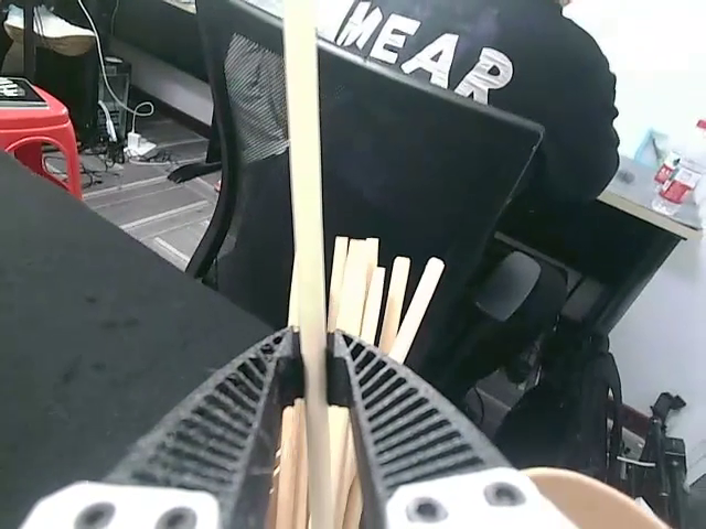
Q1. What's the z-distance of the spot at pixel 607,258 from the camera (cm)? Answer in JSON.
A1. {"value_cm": 108.0}

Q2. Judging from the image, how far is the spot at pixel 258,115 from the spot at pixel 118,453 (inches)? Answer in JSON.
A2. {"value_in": 14.8}

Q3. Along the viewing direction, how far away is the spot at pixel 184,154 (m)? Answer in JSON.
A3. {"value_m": 1.427}

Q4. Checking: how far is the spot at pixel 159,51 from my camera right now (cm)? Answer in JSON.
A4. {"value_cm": 137.9}

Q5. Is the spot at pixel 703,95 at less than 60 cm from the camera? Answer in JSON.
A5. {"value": false}

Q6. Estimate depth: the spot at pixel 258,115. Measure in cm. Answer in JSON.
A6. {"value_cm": 55.1}

